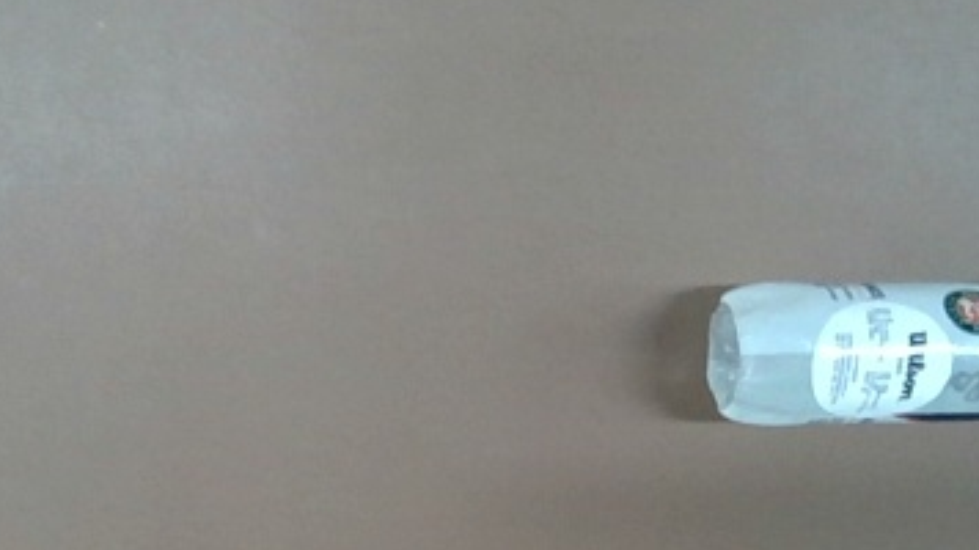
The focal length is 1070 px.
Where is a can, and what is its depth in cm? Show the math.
Location: (804, 353)
Endpoints: (942, 284), (944, 419)
Span in the image = sqrt((944 - 942)**2 + (419 - 284)**2) = 135 px
Real span ~ 6.8 cm
Depth = focal length * real span / span in the image = 1070 * 6.8 / 135 = 53.9 cm
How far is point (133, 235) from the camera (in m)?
0.594
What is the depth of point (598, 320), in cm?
59.9
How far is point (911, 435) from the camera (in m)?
0.609
